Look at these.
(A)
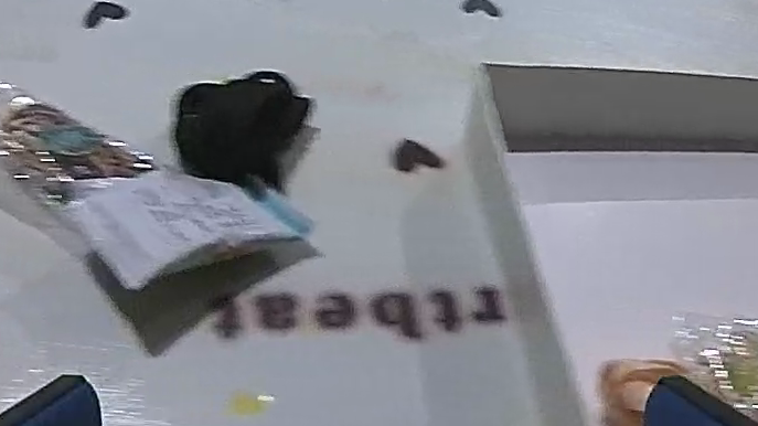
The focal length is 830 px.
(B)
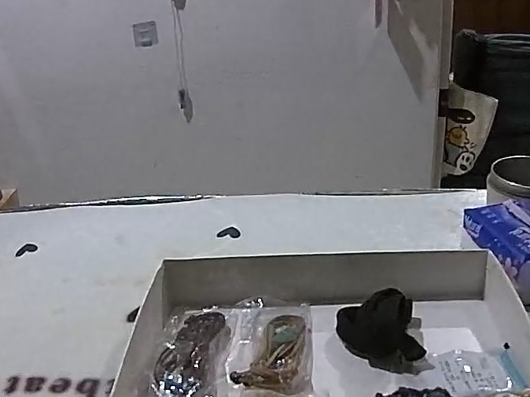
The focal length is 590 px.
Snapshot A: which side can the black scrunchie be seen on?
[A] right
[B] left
B
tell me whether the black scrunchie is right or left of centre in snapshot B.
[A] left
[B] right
B
